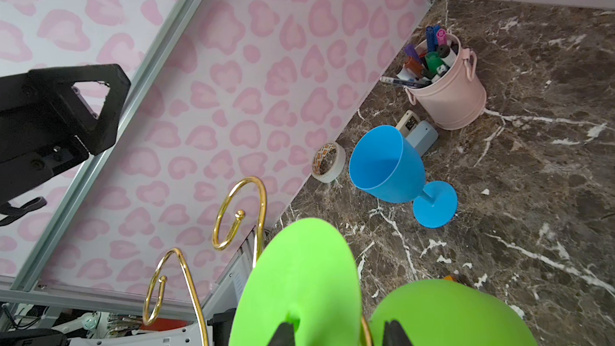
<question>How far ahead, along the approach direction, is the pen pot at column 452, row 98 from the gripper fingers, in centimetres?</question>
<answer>Approx. 37.5 cm.</answer>
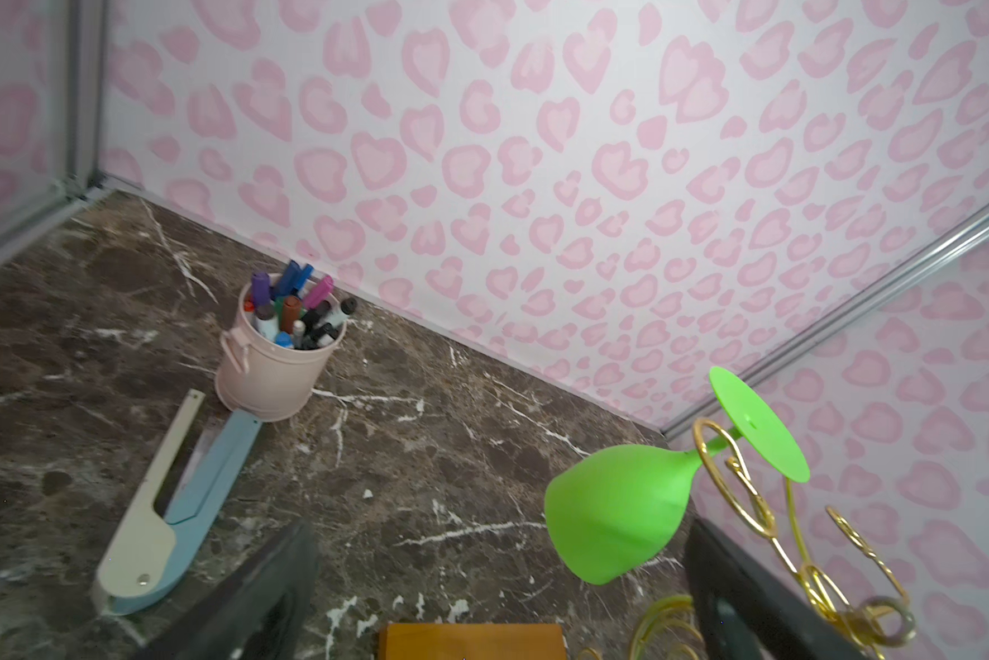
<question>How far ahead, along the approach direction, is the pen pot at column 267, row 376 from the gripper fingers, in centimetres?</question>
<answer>Approx. 22.7 cm.</answer>
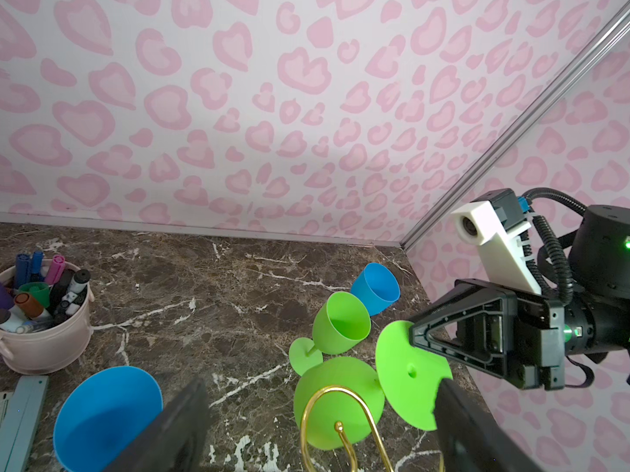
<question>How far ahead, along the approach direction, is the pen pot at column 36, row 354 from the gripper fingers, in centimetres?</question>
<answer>Approx. 18.2 cm.</answer>
